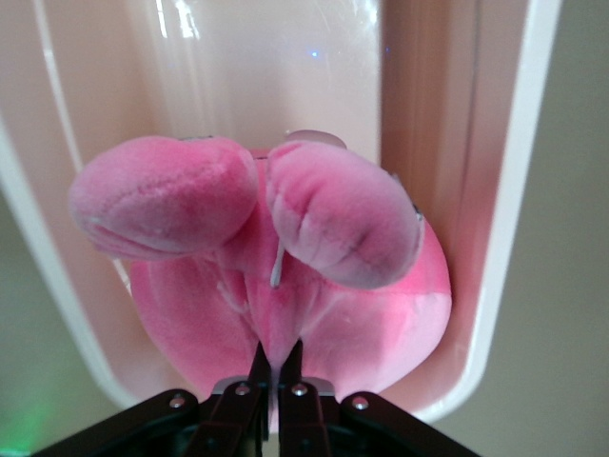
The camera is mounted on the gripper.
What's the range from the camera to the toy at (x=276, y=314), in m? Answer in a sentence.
In camera coordinates, the toy at (x=276, y=314) has a depth of 0.130 m.
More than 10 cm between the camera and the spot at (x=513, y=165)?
Yes
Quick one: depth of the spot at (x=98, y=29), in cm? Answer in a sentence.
The spot at (x=98, y=29) lies at roughly 23.2 cm from the camera.
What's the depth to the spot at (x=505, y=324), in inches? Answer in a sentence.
The camera sees the spot at (x=505, y=324) at a depth of 14.9 in.
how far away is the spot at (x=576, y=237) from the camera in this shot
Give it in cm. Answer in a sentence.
The depth of the spot at (x=576, y=237) is 33.1 cm.
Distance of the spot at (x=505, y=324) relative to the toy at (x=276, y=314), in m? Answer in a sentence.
The distance from the toy at (x=276, y=314) to the spot at (x=505, y=324) is 0.337 m.
